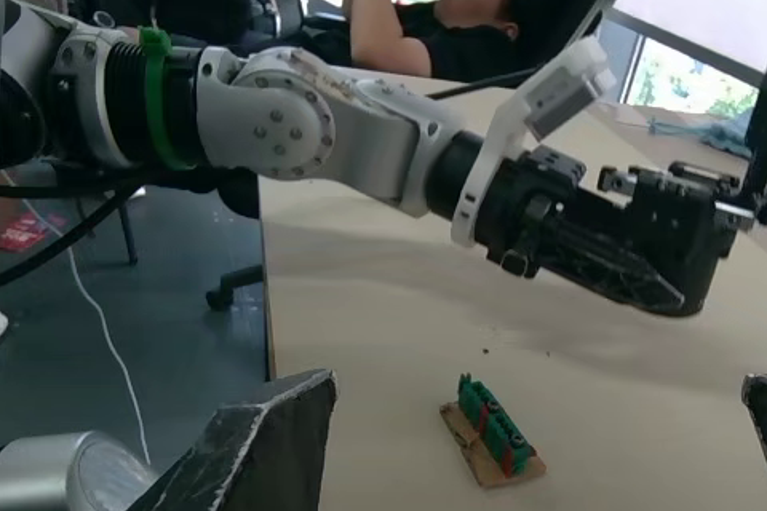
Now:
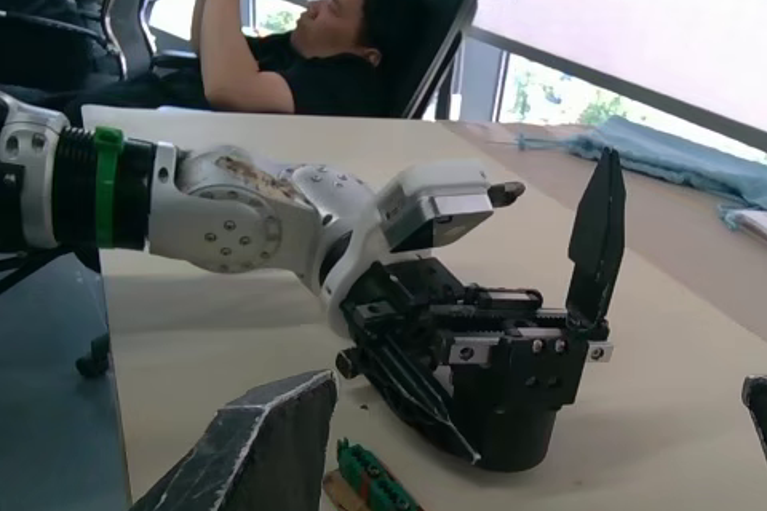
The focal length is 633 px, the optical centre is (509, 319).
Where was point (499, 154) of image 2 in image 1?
[627, 134]
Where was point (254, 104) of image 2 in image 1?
[395, 66]
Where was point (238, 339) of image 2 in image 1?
[374, 274]
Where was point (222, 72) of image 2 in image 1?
[368, 35]
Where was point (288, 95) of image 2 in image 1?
[427, 60]
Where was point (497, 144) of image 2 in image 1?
[626, 125]
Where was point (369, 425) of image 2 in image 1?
[488, 368]
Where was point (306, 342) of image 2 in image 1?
[434, 286]
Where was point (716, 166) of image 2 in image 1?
out of view
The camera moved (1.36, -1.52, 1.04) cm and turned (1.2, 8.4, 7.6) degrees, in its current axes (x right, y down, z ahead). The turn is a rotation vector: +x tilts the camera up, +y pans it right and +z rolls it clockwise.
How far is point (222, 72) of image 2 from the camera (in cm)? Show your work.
Match in image 1: (368, 35)
Lens distortion: small
With the camera's turn undone = (368, 35) rotated by (-1.2, -8.4, -7.6) degrees = (231, 65)
Shift in x = 231 - 222 = 9 px, too small to triangulate
Depth ≈ 103.8 cm
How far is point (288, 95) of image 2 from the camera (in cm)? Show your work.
Match in image 1: (427, 60)
Lens distortion: small
With the camera's turn undone = (427, 60) rotated by (-1.2, -8.4, -7.6) degrees = (297, 86)
Shift in x = 297 - 288 = 9 px, too small to triangulate
Depth ≈ 109.1 cm
